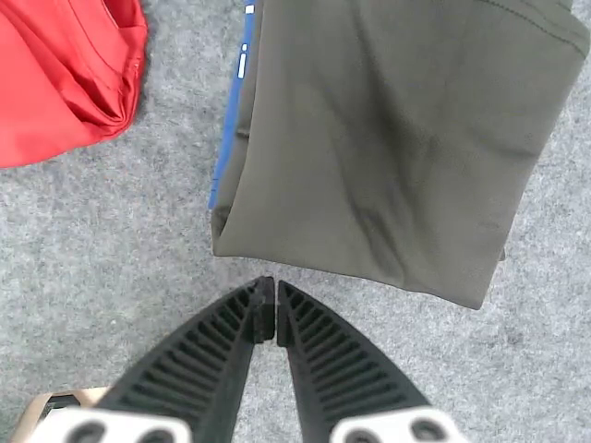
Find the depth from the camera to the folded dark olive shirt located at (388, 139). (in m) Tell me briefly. Somewhere near 0.212 metres.
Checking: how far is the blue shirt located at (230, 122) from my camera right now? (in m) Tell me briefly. About 0.228 metres from the camera.
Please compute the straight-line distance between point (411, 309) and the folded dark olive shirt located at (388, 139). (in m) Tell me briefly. Roughly 0.138 metres in a straight line.
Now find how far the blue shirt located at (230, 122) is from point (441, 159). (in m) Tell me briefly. Just about 0.113 metres.
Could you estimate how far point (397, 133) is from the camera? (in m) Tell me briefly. 0.208 metres, roughly.
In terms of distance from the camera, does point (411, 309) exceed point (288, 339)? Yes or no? Yes
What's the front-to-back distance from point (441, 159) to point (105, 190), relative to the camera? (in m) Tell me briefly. 0.049 metres farther.
